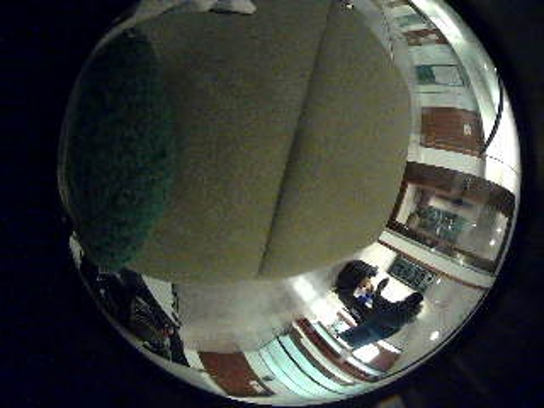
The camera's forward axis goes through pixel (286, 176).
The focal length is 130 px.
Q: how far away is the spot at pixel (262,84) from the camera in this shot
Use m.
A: 0.117
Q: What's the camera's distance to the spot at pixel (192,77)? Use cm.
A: 8.2
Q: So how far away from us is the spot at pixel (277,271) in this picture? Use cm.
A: 18.9
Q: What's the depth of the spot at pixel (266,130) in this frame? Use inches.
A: 5.2
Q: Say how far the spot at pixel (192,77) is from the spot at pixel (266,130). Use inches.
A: 3.7
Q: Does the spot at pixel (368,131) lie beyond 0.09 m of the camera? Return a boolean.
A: True
